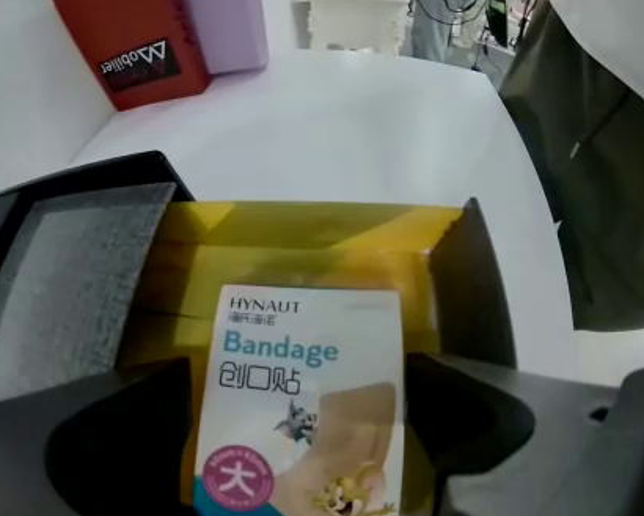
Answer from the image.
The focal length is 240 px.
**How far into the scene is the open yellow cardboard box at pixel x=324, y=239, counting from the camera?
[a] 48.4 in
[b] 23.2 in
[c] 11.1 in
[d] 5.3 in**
[d]

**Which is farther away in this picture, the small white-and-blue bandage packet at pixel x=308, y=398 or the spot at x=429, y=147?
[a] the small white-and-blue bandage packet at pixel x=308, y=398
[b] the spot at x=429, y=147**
[b]

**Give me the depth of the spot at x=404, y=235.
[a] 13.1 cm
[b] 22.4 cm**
[a]

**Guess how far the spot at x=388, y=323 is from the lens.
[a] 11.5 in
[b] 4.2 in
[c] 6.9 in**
[b]

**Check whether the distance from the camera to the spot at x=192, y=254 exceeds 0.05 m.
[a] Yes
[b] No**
[a]

